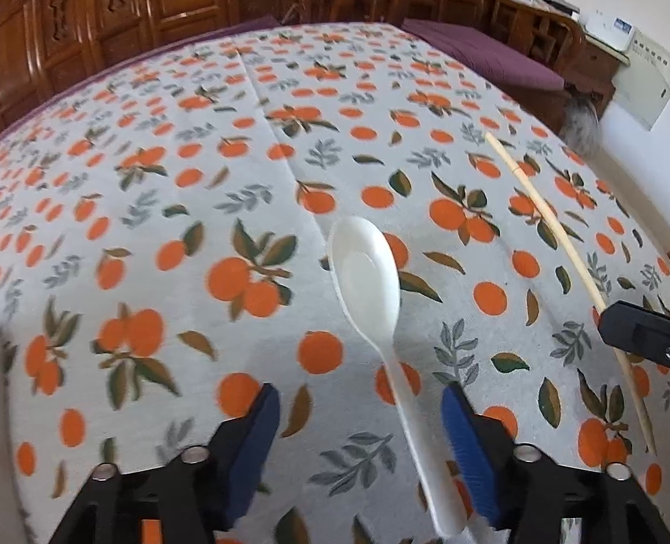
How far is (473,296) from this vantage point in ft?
0.556

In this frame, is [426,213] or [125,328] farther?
[426,213]

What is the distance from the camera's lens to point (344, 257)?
0.163m

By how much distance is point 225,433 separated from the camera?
3.27 inches

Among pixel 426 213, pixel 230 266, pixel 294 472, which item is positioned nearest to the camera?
pixel 294 472

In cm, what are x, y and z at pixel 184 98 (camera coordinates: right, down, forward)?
(-16.7, -19.4, 30.3)

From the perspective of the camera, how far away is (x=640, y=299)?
6.83 inches

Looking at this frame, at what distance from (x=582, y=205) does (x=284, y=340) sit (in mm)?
265

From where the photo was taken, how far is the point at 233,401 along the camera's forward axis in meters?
0.135

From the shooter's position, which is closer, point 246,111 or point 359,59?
point 246,111

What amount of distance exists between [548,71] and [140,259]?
45.69 inches

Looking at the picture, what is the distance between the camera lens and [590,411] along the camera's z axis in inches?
5.11

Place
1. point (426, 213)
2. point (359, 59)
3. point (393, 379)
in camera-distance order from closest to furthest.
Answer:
point (393, 379)
point (426, 213)
point (359, 59)

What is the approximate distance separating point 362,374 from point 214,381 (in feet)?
0.226

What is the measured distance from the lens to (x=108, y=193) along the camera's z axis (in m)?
0.215

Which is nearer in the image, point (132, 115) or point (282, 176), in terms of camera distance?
point (282, 176)

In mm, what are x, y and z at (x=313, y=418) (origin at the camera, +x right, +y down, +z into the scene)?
(-10, 62, 132)

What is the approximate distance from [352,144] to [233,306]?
0.154 metres

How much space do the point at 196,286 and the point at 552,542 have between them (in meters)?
0.180

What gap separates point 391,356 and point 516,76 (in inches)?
37.20

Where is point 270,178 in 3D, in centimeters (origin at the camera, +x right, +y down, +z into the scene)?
(-4.4, -6.4, 21.8)

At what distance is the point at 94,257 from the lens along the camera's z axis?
0.591 feet

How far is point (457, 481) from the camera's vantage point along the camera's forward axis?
11.5cm
